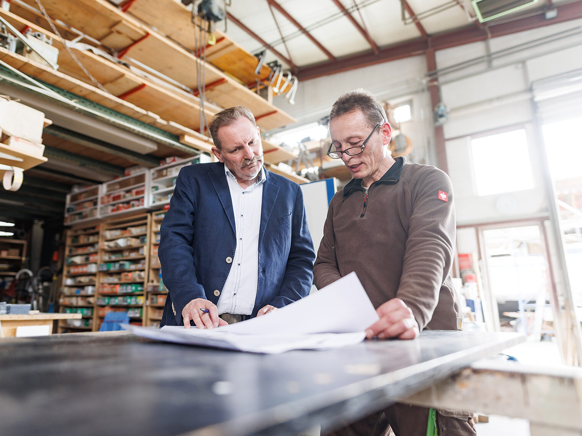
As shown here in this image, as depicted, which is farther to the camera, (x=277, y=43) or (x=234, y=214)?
(x=277, y=43)

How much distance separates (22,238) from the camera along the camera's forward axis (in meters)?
7.74

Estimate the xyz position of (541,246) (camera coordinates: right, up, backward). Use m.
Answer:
(3.99, -0.45, -6.01)

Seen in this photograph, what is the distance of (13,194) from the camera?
570 cm

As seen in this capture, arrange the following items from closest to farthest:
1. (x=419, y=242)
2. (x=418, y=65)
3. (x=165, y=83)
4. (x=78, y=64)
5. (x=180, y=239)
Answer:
1. (x=419, y=242)
2. (x=180, y=239)
3. (x=78, y=64)
4. (x=165, y=83)
5. (x=418, y=65)

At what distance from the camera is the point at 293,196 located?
1673 millimetres

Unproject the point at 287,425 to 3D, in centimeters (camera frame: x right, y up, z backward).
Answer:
(0, -13, -24)

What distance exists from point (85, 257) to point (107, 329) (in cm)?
162

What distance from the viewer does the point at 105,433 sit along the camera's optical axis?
22cm

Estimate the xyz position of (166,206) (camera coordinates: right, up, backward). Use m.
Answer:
(-1.43, 0.13, -4.34)

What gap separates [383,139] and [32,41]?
9.61 ft

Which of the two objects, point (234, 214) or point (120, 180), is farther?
point (120, 180)

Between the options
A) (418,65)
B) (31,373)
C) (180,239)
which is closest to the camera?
(31,373)

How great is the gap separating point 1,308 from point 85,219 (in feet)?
8.58

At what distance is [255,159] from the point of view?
156 centimetres

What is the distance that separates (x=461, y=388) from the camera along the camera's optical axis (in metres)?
0.48

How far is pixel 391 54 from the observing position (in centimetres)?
721

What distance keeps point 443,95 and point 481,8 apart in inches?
79.3

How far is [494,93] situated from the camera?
6.40 meters

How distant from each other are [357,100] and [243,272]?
76cm

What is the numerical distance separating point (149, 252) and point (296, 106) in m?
4.94

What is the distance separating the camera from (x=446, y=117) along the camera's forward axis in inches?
261
